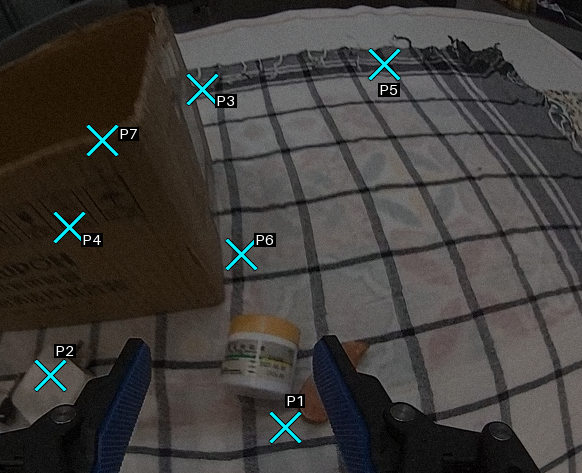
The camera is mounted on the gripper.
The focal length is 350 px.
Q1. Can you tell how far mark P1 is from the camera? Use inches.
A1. 7.0 inches.

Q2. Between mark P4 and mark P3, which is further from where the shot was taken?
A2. Mark P3.

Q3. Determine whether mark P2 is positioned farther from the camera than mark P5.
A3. No.

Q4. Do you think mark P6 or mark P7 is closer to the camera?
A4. Mark P7.

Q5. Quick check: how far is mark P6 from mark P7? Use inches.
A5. 6.1 inches.

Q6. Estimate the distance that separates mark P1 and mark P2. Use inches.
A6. 5.9 inches.

